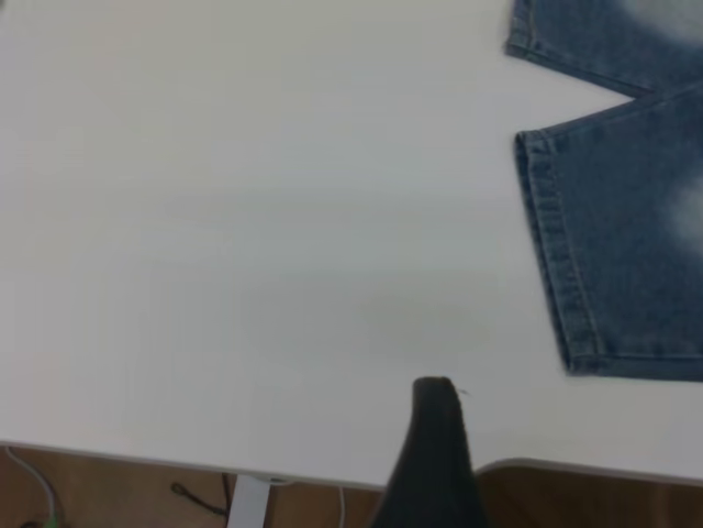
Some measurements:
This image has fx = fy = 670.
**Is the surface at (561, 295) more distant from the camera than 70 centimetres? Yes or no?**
no

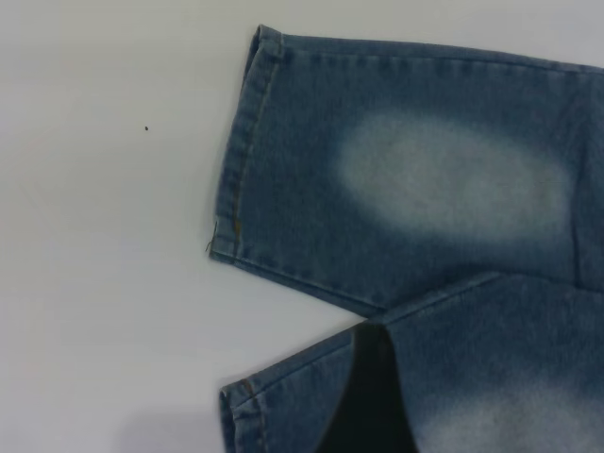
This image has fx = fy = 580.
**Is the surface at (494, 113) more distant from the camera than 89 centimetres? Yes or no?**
no

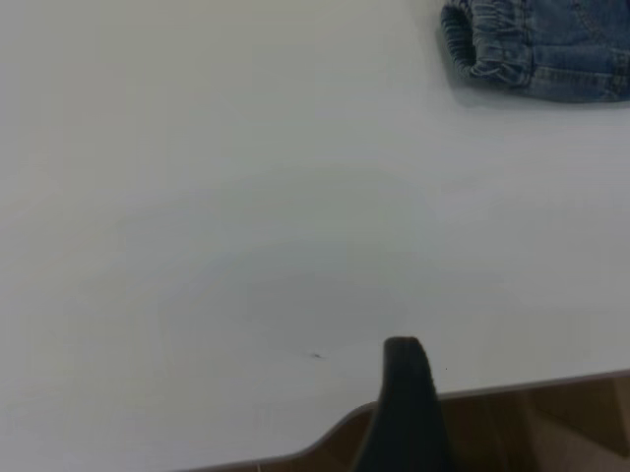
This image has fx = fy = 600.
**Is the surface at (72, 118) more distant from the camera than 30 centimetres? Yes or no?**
yes

